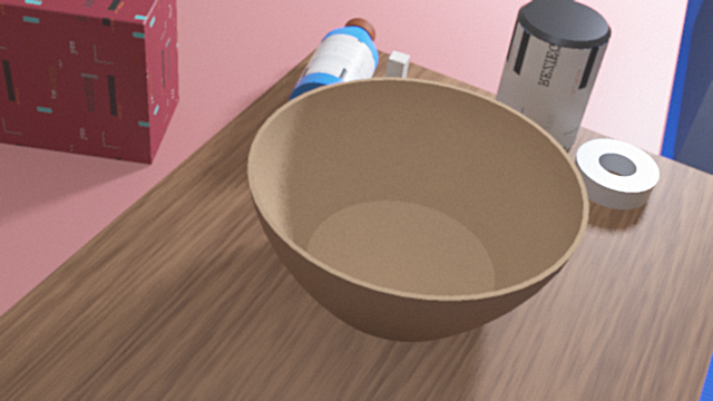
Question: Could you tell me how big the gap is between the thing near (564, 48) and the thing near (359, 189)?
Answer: 7 cm

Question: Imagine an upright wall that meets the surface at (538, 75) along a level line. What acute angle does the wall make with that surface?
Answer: 0°

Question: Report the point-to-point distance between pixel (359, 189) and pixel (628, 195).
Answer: 21 cm

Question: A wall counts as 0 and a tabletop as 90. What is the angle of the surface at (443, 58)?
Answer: 90°

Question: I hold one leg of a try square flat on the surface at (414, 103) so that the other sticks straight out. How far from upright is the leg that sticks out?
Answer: 73°

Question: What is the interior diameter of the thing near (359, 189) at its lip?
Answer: 21 cm

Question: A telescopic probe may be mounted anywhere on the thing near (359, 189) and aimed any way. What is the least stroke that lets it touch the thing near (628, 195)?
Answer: 9 cm

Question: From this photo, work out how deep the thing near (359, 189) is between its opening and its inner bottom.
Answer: 8 cm

